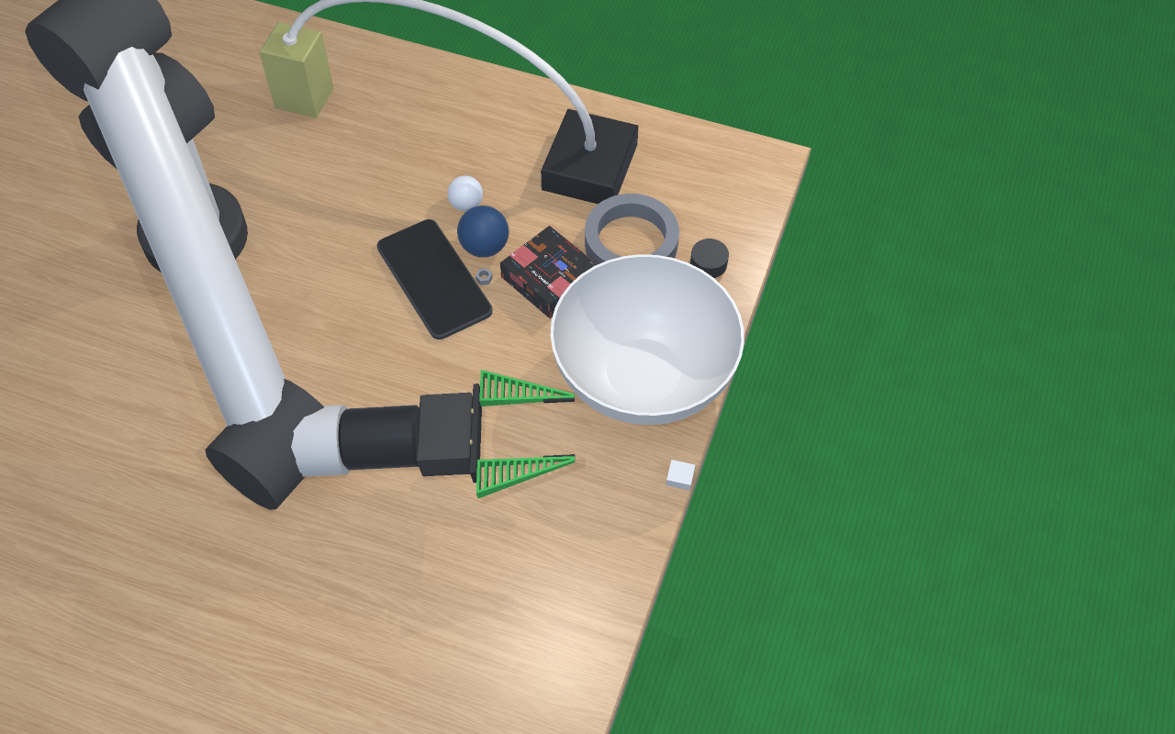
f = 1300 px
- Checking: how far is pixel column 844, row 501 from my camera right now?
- 7.5 ft
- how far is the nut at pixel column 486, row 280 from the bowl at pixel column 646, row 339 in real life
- 0.6 ft
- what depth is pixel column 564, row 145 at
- 4.9 ft
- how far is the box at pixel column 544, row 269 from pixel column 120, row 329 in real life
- 1.5 ft
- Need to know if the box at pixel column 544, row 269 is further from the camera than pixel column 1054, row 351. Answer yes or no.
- No
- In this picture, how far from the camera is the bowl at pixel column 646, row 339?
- 4.6 ft
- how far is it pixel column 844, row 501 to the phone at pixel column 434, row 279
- 3.7 ft
